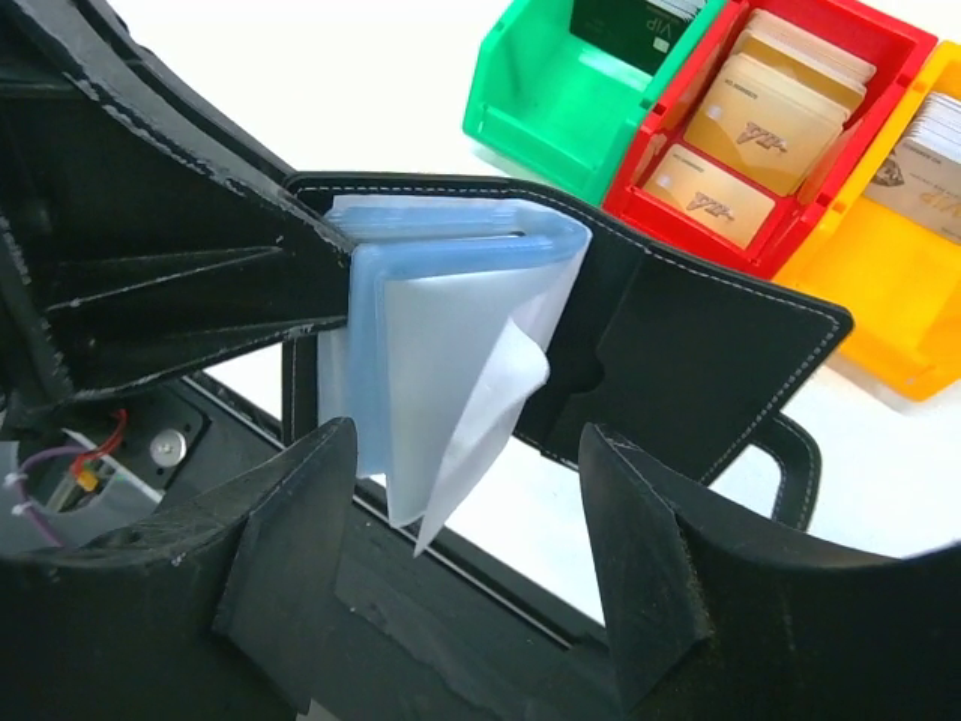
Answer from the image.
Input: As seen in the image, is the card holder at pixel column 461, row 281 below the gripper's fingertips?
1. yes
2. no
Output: 2
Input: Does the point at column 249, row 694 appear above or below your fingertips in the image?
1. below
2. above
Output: 1
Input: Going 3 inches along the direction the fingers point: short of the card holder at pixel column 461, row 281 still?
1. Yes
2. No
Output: 2
